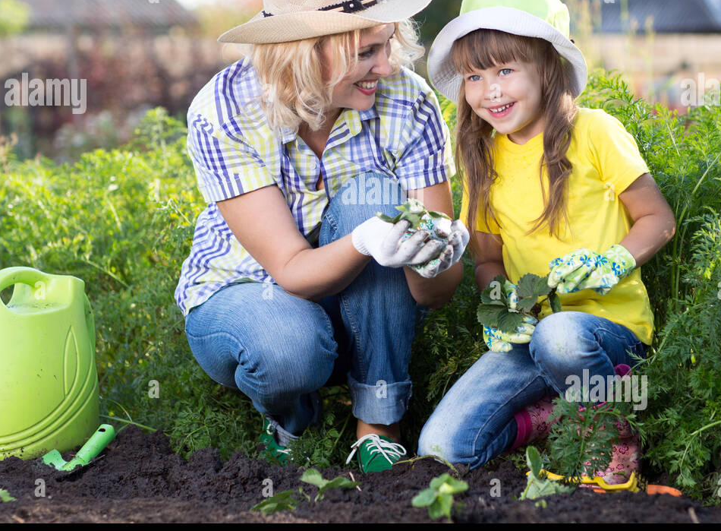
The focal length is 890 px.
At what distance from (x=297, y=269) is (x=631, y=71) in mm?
2971

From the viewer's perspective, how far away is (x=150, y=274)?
3.00 meters

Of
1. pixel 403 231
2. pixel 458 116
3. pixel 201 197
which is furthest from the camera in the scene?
pixel 201 197

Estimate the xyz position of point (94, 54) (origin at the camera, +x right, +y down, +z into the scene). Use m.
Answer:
(-3.46, -2.75, 11.51)

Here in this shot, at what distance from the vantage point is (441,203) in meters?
2.47

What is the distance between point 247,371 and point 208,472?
274 millimetres

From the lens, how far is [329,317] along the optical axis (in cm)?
249

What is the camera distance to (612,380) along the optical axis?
7.05 ft

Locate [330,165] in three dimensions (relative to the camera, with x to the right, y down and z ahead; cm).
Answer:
(-8, -28, 247)

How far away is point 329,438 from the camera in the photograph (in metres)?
2.53

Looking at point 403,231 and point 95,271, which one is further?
point 95,271

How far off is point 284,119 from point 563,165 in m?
0.75

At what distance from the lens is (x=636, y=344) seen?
7.45 ft

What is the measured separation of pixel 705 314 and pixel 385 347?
830 mm

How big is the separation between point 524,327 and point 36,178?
2245 mm

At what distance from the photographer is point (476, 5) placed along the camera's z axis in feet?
7.81

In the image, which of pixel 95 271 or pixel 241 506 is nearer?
pixel 241 506

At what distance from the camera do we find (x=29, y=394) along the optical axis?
8.06ft

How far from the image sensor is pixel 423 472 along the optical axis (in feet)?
7.39

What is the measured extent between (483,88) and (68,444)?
1.54m

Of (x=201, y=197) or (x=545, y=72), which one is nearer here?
(x=545, y=72)

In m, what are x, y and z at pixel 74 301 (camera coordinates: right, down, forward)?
(-0.82, 0.10, 2.58)

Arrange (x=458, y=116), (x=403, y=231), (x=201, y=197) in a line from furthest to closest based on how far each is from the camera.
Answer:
(x=201, y=197) > (x=458, y=116) > (x=403, y=231)
